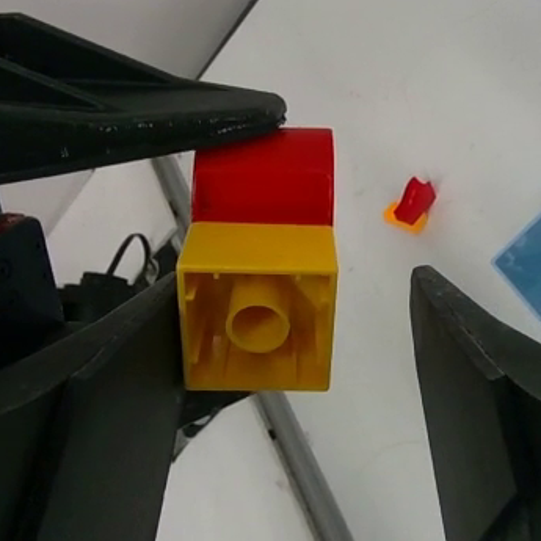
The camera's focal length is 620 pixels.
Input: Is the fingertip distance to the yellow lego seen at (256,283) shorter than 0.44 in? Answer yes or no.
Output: No
